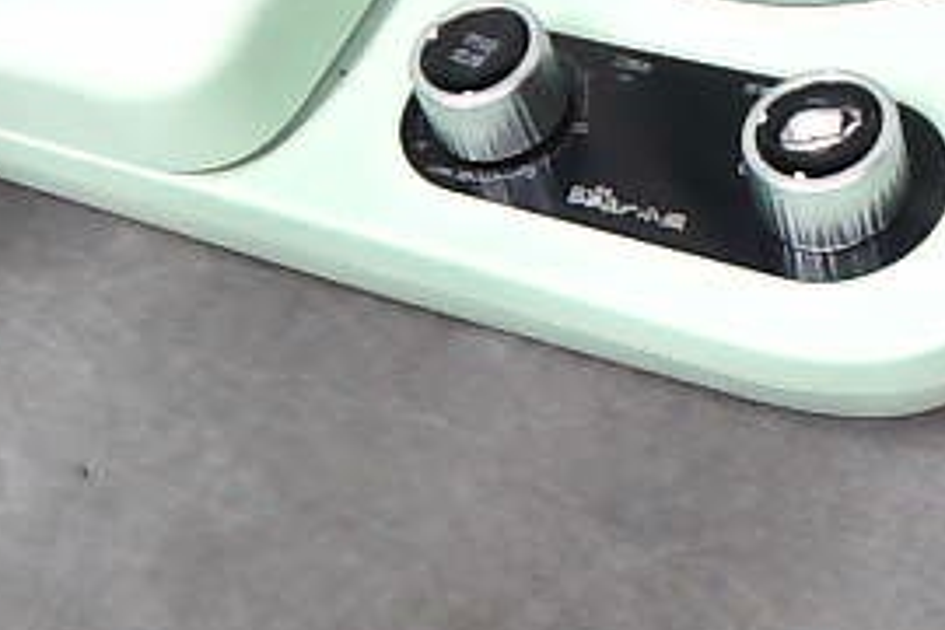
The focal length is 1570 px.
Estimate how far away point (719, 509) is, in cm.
37.3
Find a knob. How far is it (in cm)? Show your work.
Pixel: (484, 68)
Opposite edges: (454, 11), (525, 152)
Apparent size = √((525 − 454)² + (152 − 11)²) = 158 px
Physical size ≈ 3.7 cm
Distance from the camera = focal length × physical size ÷ apparent size = 1570 × 3.7 ÷ 158 = 36.8 cm
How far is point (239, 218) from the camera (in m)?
0.395
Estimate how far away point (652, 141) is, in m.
0.359
